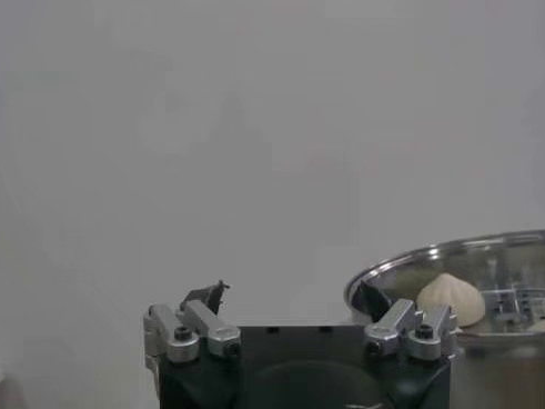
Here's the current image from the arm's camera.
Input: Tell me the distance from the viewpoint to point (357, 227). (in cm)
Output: The camera is 66.9 centimetres from point (357, 227).
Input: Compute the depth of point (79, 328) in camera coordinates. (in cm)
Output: Approximately 66.1 centimetres.
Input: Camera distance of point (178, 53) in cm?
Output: It's about 62.1 centimetres away.
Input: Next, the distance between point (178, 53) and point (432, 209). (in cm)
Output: Somewhere around 53.0 centimetres.
